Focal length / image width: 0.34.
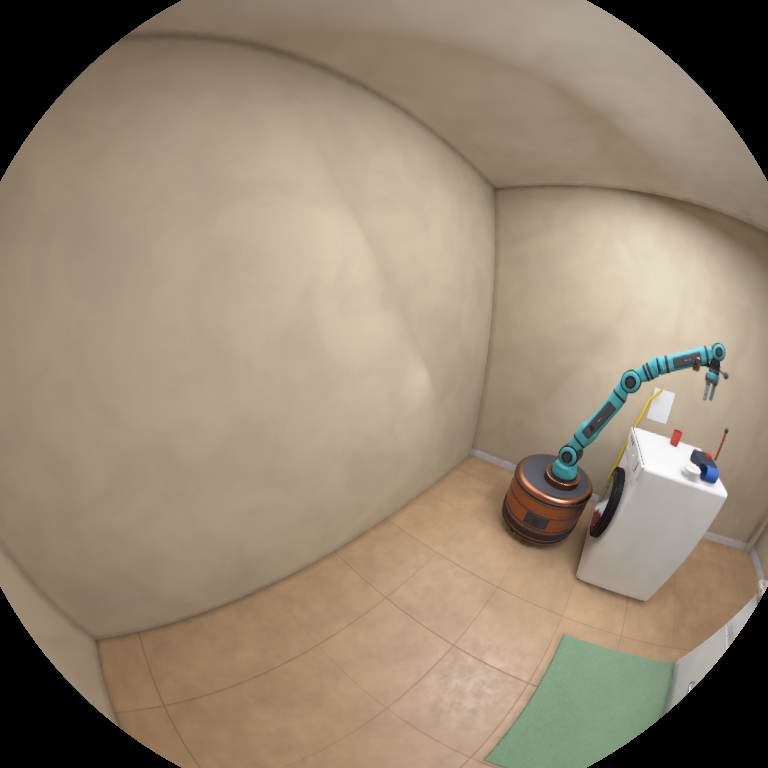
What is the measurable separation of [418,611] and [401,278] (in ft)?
5.618

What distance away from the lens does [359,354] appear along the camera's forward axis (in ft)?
3.815

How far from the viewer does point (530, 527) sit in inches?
51.30

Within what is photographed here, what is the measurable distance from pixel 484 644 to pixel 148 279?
6.412 feet

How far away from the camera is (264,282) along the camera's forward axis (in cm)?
77.5

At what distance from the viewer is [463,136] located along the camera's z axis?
1080 mm

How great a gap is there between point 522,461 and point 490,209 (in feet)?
6.718

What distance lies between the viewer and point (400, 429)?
152.5 cm

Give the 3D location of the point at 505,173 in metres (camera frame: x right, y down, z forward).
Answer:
(0.965, -1.671, 1.443)

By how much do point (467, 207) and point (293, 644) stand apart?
279.5 cm

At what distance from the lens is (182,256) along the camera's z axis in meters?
0.551

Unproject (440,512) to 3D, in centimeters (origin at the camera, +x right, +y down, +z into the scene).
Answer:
(41.4, 94.1, 172.9)

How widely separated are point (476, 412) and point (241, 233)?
2.277 meters

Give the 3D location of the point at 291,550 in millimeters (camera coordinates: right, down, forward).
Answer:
(-484, 872, 1119)

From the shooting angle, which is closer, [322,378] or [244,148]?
[244,148]

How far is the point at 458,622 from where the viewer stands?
88.9 cm

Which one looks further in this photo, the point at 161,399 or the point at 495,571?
the point at 495,571

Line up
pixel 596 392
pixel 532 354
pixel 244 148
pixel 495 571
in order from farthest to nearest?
pixel 532 354 → pixel 596 392 → pixel 495 571 → pixel 244 148

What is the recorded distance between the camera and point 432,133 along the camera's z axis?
1092mm

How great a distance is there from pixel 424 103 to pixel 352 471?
81.28 inches

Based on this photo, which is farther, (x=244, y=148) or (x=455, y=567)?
(x=455, y=567)

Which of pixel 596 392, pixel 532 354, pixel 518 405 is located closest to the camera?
pixel 596 392

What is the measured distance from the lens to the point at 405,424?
1.549 m
